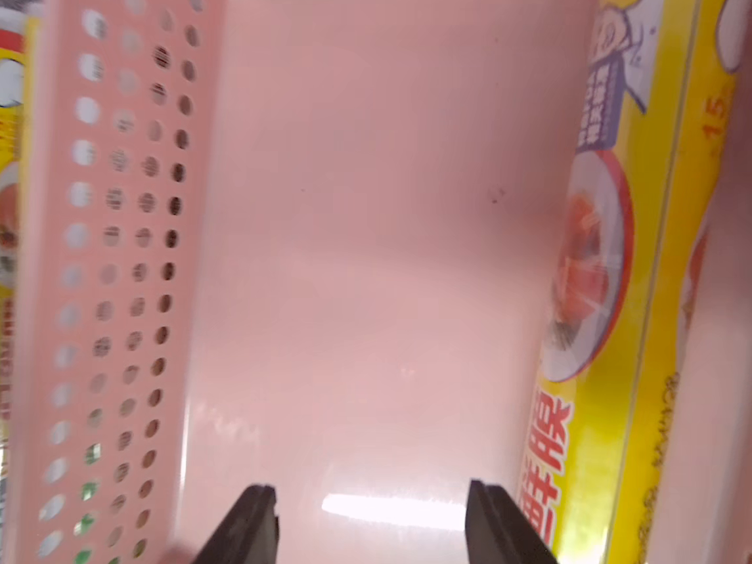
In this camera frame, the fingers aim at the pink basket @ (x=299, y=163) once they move up.
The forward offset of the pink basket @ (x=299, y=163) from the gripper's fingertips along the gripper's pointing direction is 152 millimetres.
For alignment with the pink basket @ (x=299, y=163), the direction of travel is left.
